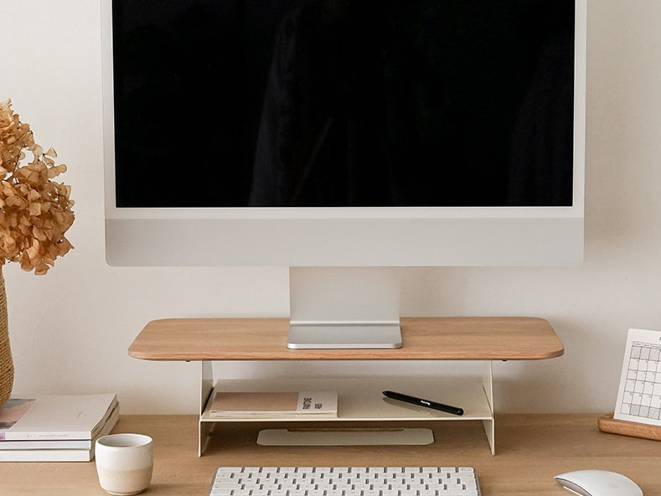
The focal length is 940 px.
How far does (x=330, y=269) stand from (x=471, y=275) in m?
0.27

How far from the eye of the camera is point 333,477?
131 centimetres

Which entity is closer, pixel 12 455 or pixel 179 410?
pixel 12 455

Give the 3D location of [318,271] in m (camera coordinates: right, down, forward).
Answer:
(-0.02, 0.04, 1.55)

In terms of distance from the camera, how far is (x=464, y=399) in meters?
1.55

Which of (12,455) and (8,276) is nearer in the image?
(12,455)

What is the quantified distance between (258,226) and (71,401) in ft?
1.45

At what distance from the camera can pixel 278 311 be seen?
167cm

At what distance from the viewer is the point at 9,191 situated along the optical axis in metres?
1.34

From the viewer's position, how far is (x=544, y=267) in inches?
65.0

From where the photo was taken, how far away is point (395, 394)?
157 centimetres

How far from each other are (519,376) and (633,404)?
21cm

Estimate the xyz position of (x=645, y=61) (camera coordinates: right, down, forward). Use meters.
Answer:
(0.54, -0.32, 1.61)

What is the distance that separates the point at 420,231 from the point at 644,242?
1.43ft

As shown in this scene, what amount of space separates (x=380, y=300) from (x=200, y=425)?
0.35m

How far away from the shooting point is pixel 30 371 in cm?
169

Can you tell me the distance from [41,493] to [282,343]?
0.41 metres

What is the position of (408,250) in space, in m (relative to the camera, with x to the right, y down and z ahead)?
(0.12, 0.00, 1.49)

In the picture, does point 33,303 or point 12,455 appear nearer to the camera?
point 12,455

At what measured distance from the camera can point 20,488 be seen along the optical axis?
1.31 metres

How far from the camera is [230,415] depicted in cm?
145
